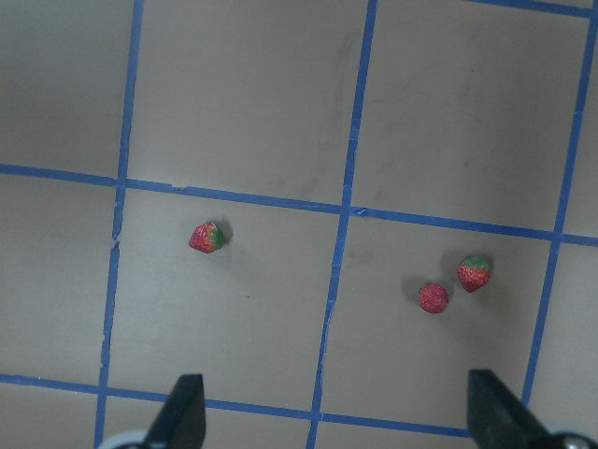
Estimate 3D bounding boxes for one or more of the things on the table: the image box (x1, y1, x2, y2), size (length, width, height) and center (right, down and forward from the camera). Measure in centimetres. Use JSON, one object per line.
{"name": "red strawberry", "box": [189, 223, 224, 253], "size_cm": [3.3, 2.9, 2.7], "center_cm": [-9.7, 1.3, 45.9]}
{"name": "red strawberry", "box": [457, 257, 490, 293], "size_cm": [3.5, 2.8, 2.9], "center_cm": [18.4, 5.1, 46.4]}
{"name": "red strawberry", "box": [420, 283, 448, 313], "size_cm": [2.9, 2.6, 2.7], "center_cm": [14.3, 7.8, 46.7]}

